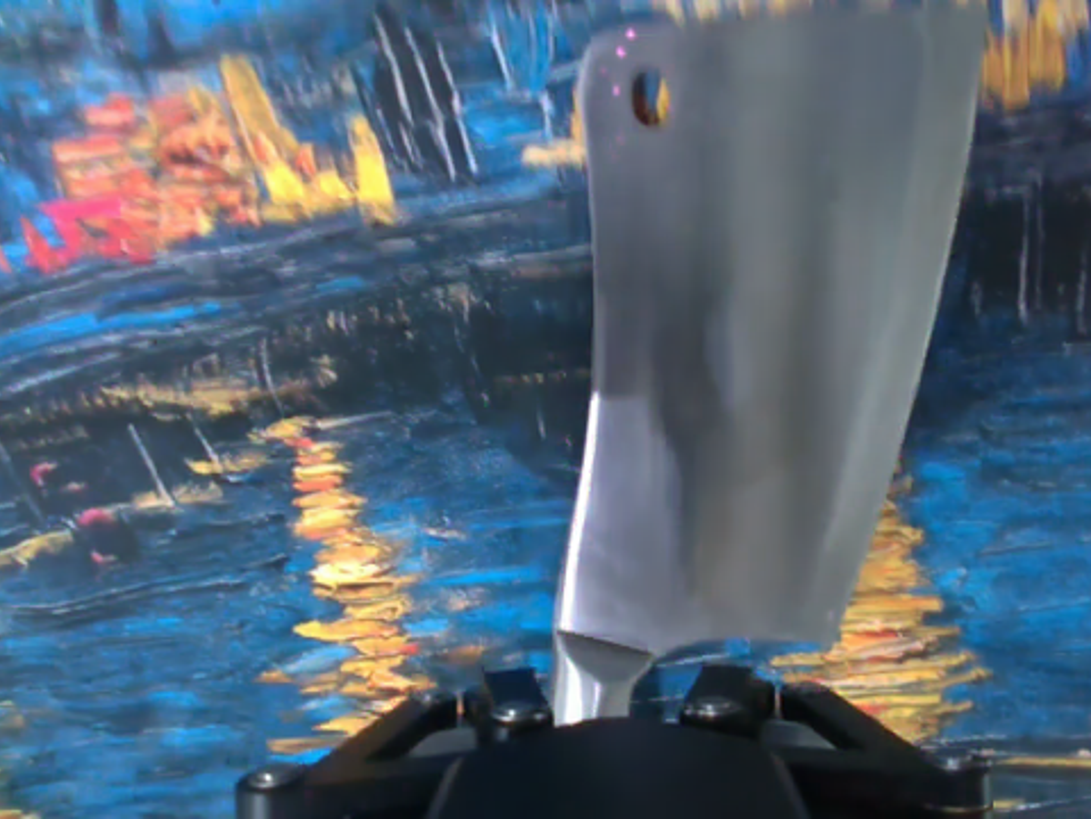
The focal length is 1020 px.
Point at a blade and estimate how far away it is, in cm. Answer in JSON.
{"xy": [773, 203], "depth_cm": 23.3}
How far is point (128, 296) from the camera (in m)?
0.236
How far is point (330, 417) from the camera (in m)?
0.255
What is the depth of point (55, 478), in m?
0.258
